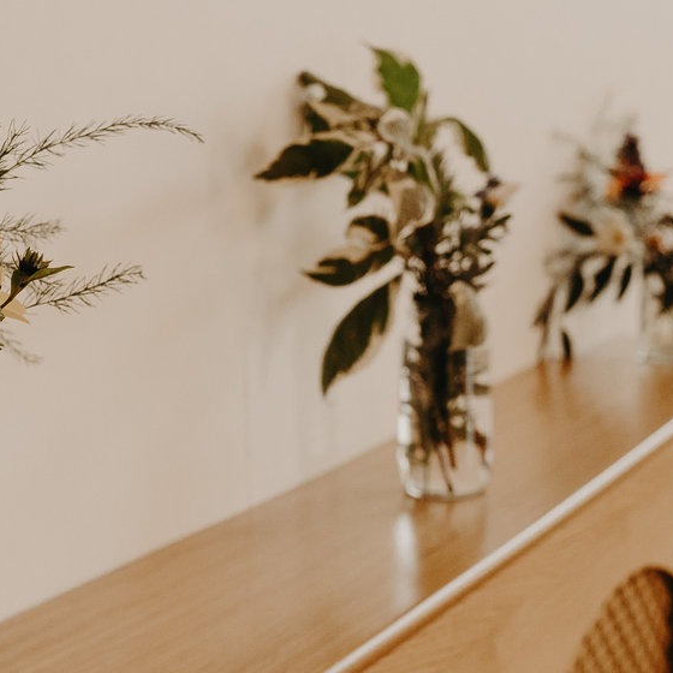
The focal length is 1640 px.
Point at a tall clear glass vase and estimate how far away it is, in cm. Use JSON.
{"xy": [445, 400], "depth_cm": 121.1}
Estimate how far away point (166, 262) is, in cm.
111.5
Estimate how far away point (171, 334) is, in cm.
113.0
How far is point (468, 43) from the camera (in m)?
1.459
